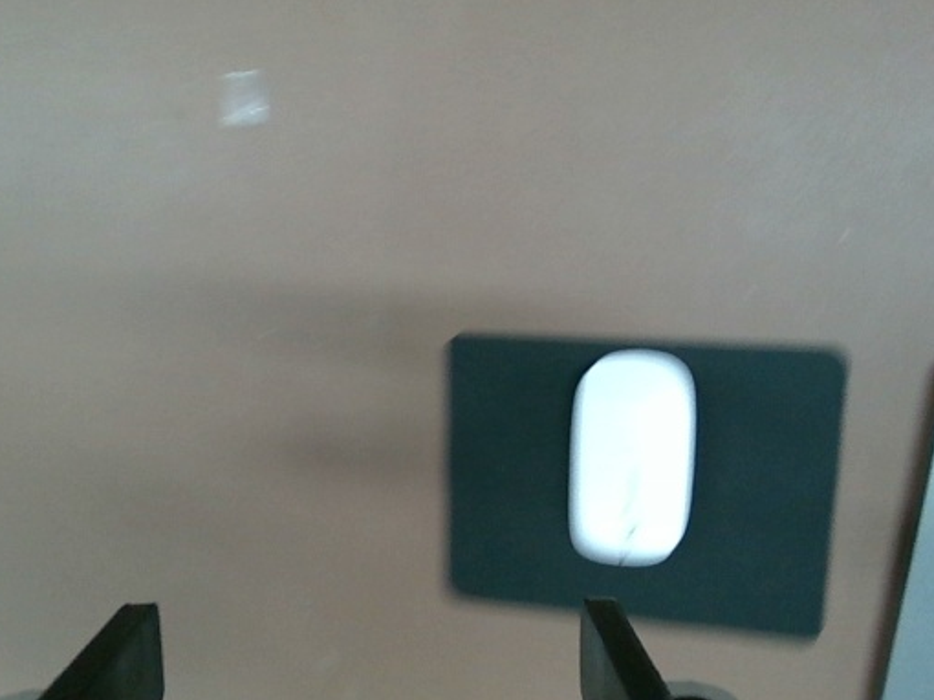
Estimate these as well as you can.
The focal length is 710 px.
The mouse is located 25.1 cm from the end effector's fingertips.
